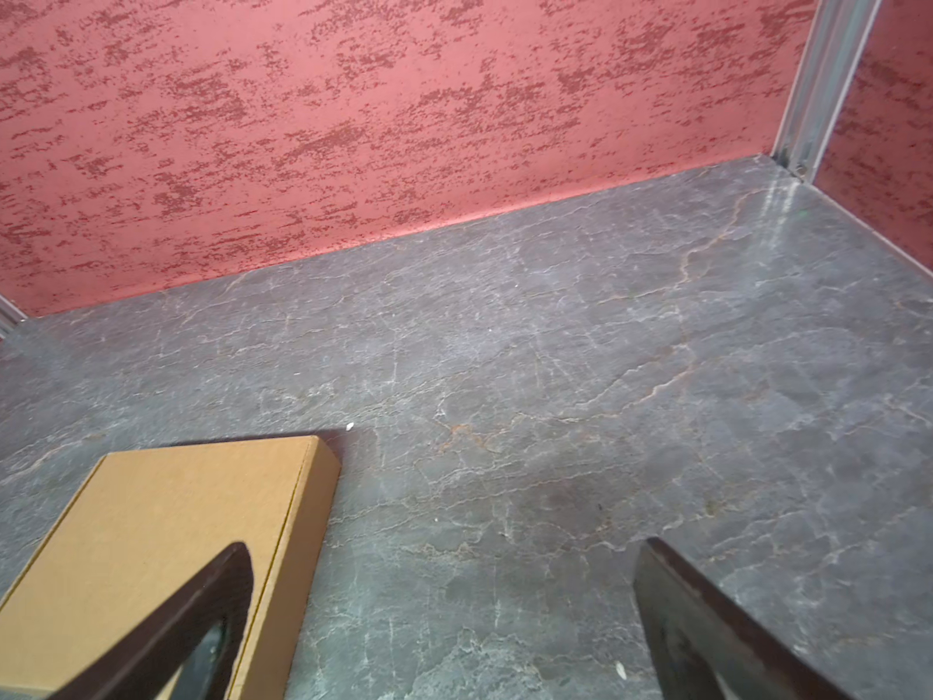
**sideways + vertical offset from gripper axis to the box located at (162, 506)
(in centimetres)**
The gripper should go 19.5 cm left and 14.0 cm down.

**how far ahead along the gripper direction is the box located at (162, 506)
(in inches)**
That'd be 5.6 in.

